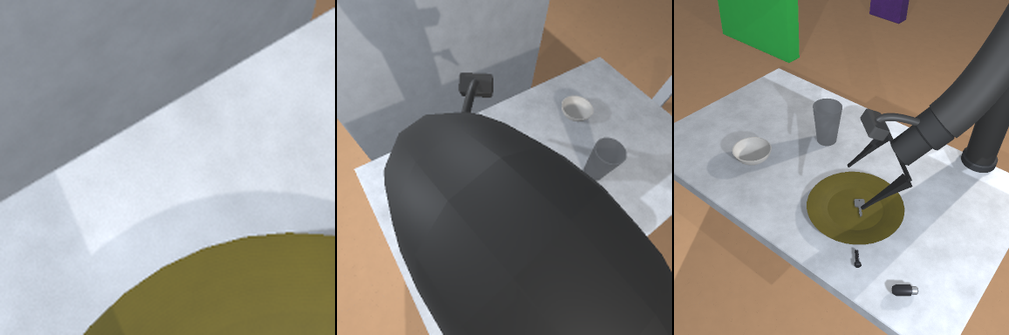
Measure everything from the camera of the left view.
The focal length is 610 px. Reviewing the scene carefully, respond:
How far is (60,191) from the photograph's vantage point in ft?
0.956

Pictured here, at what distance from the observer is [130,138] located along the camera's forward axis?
0.305 meters

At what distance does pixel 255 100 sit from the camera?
0.315m

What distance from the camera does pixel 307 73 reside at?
0.322 meters

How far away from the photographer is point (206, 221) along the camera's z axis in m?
0.282
